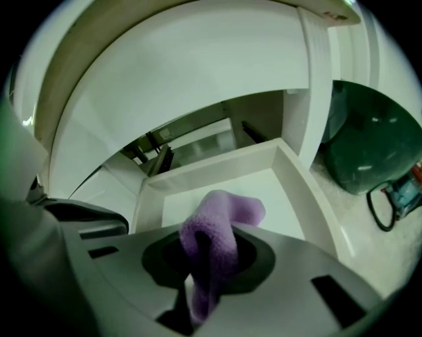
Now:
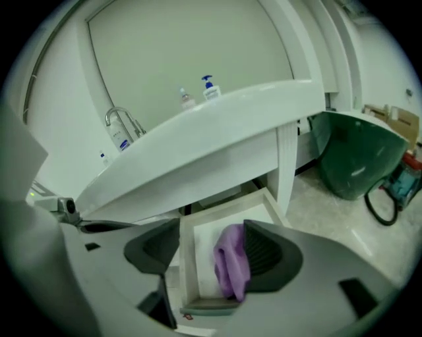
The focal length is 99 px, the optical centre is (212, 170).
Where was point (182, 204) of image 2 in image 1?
[125, 139]
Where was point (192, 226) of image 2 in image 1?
[161, 196]
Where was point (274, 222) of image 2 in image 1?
[291, 196]
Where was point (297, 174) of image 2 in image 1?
hidden
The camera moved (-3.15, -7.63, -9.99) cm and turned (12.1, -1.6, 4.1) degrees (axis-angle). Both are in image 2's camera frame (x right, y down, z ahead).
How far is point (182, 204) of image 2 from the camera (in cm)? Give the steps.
Same point in image 1: (125, 139)
Lens distortion: too large to triangulate
Depth by eye ≈ 18.9 cm
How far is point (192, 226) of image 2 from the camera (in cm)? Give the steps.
Same point in image 1: (161, 196)
Lens distortion: too large to triangulate
Depth by eye ≈ 27.8 cm
